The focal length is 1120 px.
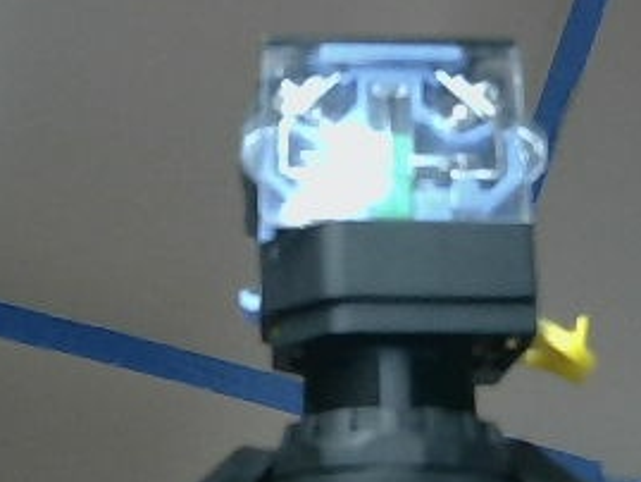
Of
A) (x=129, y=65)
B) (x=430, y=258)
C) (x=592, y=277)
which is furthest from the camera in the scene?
(x=592, y=277)

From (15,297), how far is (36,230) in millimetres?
20

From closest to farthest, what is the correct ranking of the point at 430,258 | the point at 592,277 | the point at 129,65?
the point at 430,258
the point at 129,65
the point at 592,277

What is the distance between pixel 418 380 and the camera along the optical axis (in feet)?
0.422

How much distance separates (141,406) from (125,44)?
102mm

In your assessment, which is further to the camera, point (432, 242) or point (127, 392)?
point (127, 392)

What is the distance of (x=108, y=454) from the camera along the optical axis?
31.7 centimetres

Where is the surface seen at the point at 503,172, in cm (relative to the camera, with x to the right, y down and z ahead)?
(2.2, -0.8, 13.3)

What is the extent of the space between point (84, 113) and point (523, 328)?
0.203 meters

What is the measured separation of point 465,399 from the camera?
13.4 centimetres

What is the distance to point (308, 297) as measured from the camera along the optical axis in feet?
0.419

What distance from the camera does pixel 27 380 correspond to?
1.021ft

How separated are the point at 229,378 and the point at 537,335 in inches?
7.84

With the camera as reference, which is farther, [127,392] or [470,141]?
[127,392]

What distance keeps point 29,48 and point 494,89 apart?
19.5cm

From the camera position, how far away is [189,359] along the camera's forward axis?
1.037 ft

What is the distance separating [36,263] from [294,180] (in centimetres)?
19.1

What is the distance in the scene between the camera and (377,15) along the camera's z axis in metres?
0.310

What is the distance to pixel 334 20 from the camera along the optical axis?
30.8 cm

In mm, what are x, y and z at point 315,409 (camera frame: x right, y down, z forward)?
(-1, 20, 135)

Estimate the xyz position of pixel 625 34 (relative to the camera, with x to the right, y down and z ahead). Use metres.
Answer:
(0.087, -0.059, 0.318)

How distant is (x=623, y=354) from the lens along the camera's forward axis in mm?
331

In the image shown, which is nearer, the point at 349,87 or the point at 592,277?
the point at 349,87
